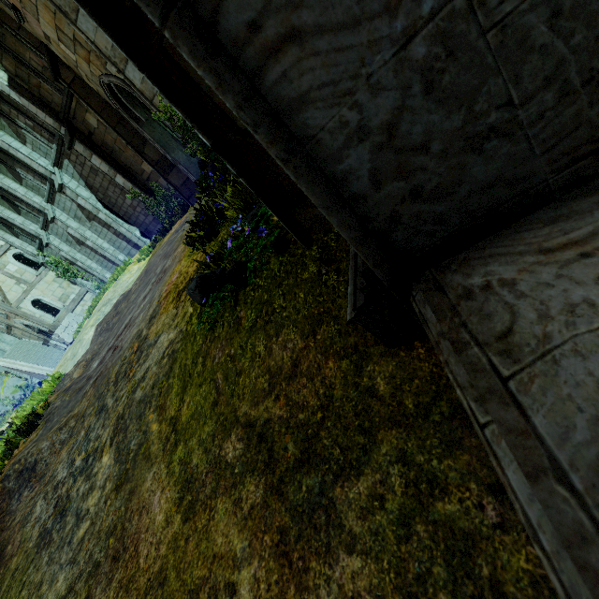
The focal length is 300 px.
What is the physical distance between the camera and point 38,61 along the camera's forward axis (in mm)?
11242

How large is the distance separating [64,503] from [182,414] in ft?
7.66

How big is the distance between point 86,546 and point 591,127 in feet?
12.7

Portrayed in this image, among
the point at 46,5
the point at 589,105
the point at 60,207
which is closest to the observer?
the point at 589,105

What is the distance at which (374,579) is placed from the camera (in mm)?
1030

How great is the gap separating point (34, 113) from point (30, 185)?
247 inches

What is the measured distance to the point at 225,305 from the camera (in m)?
2.69

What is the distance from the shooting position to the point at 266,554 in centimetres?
134

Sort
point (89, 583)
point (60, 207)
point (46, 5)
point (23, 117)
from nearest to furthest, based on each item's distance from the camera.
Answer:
1. point (89, 583)
2. point (46, 5)
3. point (23, 117)
4. point (60, 207)

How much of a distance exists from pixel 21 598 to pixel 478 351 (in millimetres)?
4531

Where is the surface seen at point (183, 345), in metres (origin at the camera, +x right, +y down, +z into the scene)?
(-1.12, 0.45, 2.90)

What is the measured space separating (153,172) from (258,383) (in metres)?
15.0

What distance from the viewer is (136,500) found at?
2.29 metres

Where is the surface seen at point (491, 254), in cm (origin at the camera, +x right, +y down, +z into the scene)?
(50, -12, 78)

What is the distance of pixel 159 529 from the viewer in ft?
6.28

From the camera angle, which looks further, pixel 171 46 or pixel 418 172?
pixel 171 46

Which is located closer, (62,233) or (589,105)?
(589,105)

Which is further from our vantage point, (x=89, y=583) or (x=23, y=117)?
(x=23, y=117)

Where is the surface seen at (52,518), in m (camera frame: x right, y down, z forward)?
(-2.72, 2.41, 3.30)

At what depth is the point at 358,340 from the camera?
1.61 metres

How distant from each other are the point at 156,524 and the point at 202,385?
91 cm

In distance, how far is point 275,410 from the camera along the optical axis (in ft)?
5.82

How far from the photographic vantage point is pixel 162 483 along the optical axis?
213 centimetres
